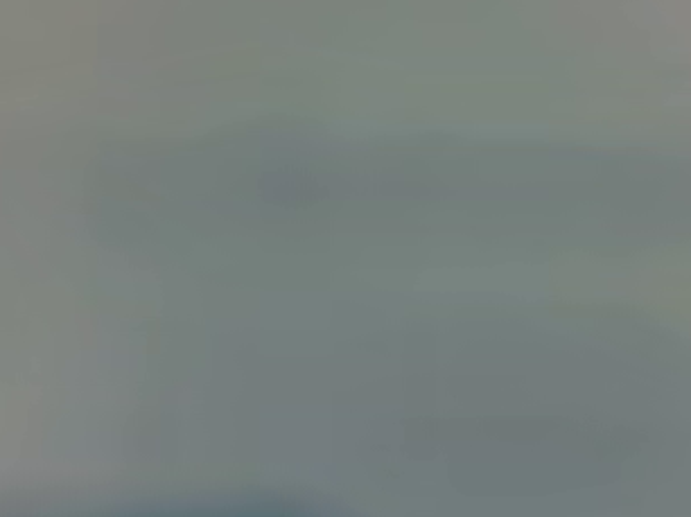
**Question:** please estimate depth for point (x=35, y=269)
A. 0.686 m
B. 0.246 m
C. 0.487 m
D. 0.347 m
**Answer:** D. 0.347 m

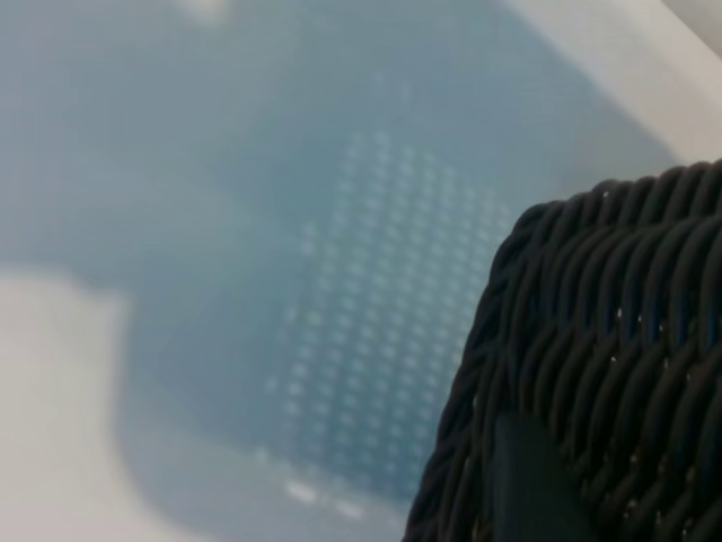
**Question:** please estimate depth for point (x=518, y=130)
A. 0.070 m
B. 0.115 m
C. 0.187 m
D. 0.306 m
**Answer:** D. 0.306 m

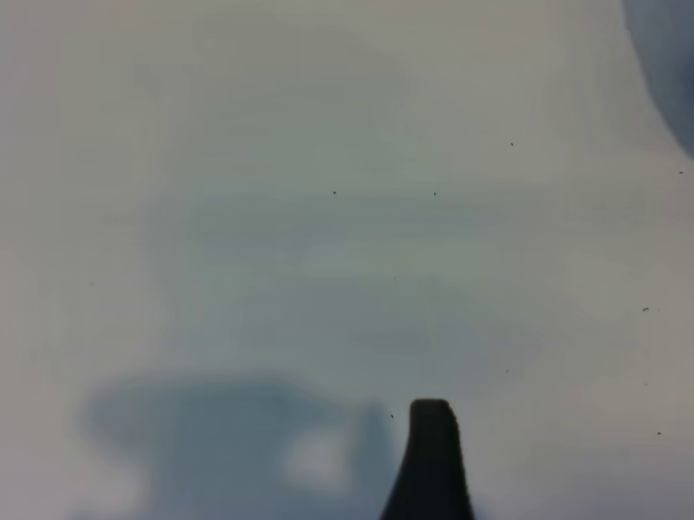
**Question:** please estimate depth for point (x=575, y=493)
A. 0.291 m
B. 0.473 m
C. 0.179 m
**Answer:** A. 0.291 m

